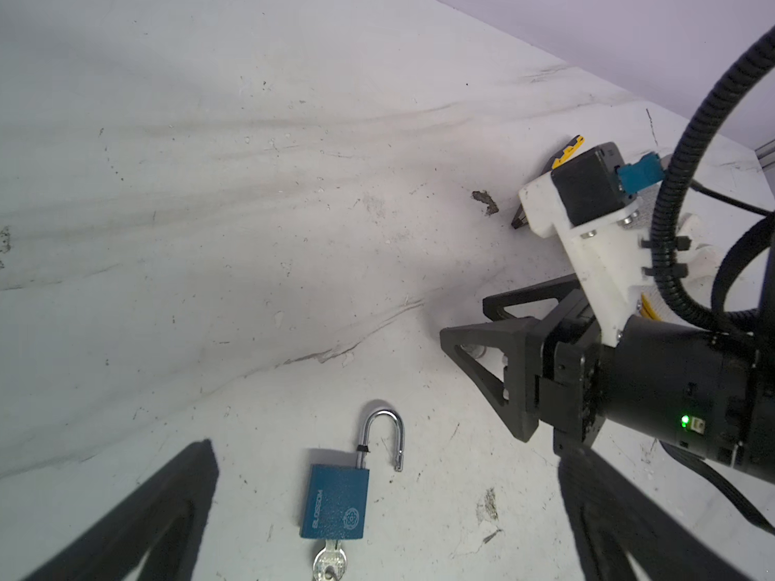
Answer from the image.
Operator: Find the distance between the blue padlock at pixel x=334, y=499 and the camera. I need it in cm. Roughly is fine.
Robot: 21cm
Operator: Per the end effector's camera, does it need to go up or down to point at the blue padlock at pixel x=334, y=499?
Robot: Down
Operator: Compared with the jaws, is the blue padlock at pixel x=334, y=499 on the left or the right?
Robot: Left
